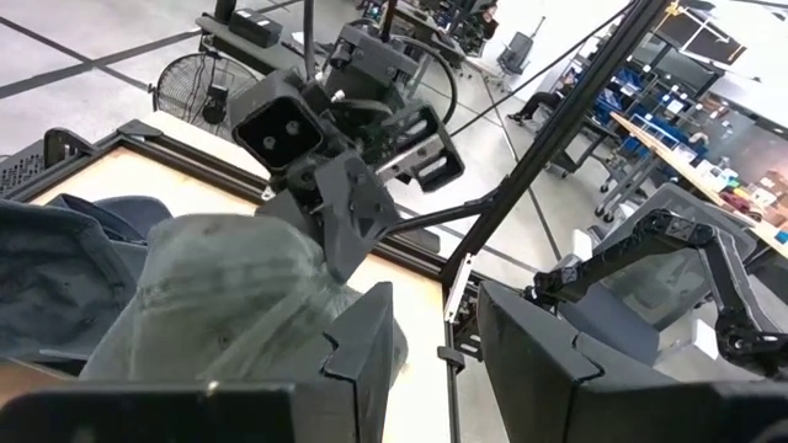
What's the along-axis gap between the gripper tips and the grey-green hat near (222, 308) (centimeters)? 5.1 cm
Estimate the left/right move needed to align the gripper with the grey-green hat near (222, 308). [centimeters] left by 8.5 cm
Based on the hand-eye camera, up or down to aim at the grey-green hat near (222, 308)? down
